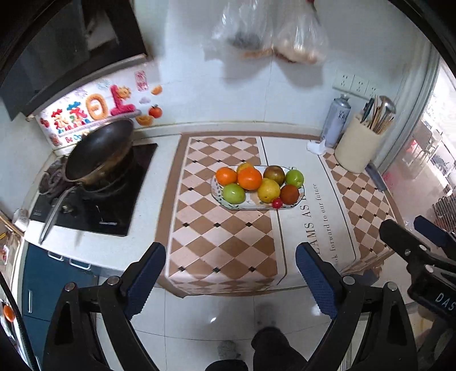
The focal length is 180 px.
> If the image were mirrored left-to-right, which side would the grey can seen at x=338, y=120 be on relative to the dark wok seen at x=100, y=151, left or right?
left
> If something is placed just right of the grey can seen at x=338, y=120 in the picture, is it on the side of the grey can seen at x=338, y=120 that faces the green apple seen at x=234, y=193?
no
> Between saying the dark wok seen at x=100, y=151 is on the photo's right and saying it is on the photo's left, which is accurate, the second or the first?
the second
